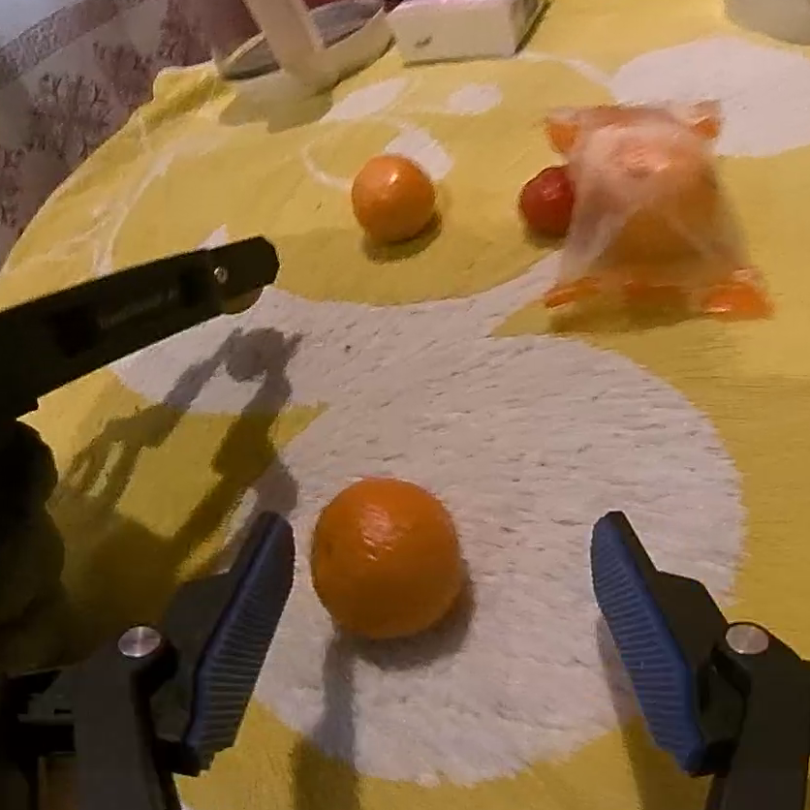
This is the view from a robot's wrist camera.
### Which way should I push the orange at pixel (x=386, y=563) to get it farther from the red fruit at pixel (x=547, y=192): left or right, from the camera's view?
Left

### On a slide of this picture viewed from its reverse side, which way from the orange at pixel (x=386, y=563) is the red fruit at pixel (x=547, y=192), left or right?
Left

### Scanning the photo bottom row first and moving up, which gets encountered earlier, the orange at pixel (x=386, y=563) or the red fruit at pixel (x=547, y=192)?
The orange

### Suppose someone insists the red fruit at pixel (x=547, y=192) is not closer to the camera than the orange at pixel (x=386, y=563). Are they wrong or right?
Right

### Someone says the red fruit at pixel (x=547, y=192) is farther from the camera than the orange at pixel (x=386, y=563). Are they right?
Yes

